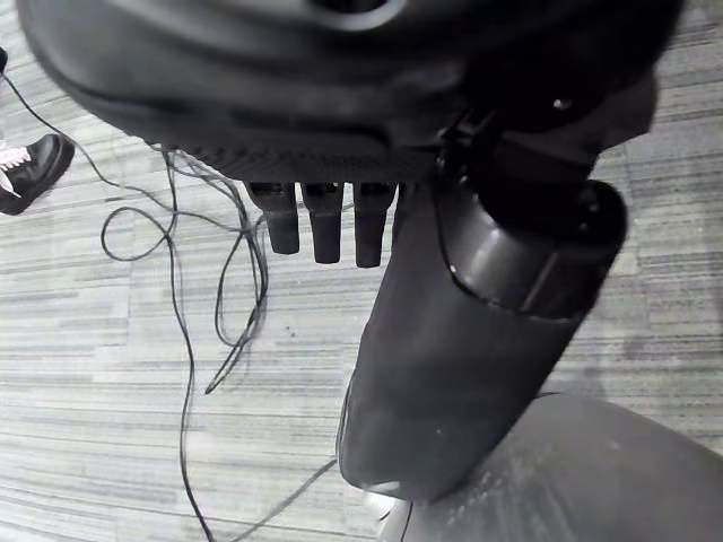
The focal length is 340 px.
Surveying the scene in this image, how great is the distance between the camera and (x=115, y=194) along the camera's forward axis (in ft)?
2.613

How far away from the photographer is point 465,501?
0.162 m

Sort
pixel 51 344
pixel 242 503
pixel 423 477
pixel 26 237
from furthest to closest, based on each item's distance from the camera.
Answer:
pixel 26 237
pixel 51 344
pixel 242 503
pixel 423 477

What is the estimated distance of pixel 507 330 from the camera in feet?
0.232

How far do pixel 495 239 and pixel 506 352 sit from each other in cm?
2.7

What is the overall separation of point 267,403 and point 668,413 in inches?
24.89

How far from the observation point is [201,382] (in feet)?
2.230

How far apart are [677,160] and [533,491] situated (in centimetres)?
60.5

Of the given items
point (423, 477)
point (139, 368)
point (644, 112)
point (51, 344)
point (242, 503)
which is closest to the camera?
point (644, 112)

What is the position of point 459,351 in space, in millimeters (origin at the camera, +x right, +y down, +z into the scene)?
(18, 15, 77)

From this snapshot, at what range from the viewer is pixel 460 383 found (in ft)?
0.271

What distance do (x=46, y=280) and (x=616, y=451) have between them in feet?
3.680

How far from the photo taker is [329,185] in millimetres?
145

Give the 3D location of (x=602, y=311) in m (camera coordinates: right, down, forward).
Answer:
(0.335, 0.041, 0.509)

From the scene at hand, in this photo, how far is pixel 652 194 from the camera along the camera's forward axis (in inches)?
20.59

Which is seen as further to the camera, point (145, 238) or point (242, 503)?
point (145, 238)

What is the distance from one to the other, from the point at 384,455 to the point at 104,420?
87.6 cm

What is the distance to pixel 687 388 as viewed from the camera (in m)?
0.464

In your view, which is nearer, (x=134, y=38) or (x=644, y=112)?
(x=134, y=38)

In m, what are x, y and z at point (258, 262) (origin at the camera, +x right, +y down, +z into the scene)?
(-0.239, -0.042, 0.682)

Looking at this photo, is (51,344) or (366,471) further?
(51,344)

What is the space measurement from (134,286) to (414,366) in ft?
2.812

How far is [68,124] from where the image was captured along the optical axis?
0.867 m
